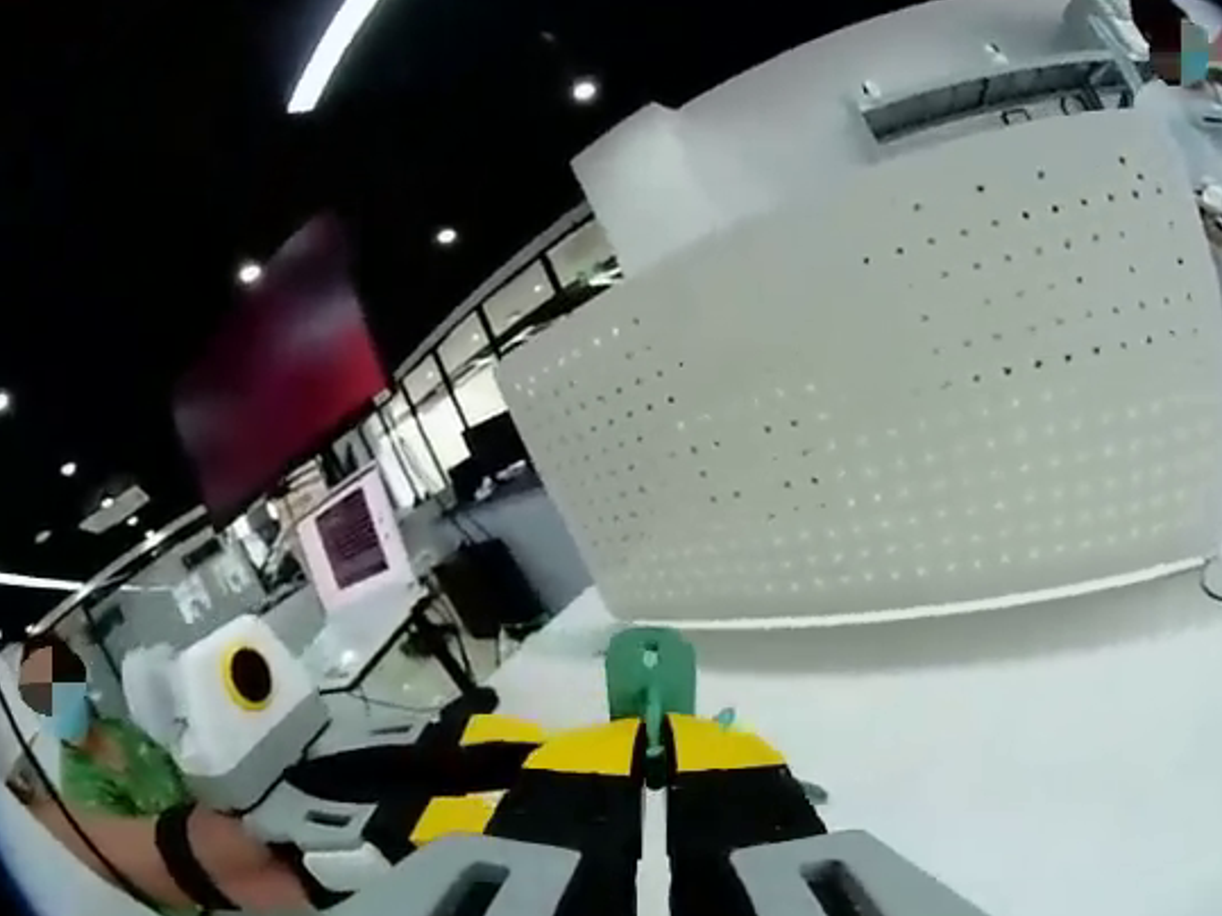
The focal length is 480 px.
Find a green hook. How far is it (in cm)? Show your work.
Position in the image: (651, 674)
Endpoints: (608, 692), (697, 692)
Span in the image = 697 - 608 = 89 px
Physical span ≈ 2.5 cm
Distance = focal length × physical span / span in the image = 480 × 2.5 / 89 = 13.5 cm
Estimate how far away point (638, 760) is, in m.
0.086
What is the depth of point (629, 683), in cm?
12.6
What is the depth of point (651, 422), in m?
0.453
